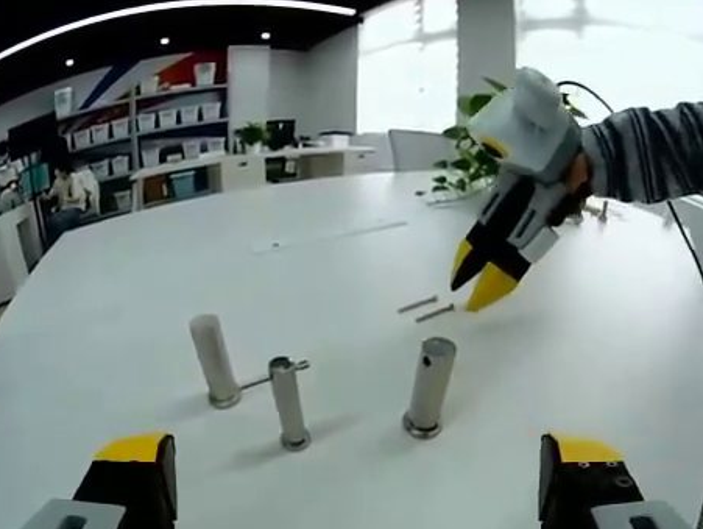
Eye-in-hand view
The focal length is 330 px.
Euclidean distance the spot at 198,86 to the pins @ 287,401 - 526 cm.
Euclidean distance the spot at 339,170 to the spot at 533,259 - 329 cm.
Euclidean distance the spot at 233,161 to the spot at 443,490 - 284 cm.
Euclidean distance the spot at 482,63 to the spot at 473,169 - 239 cm.
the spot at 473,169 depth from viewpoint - 78 cm.
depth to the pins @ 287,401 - 16 cm.
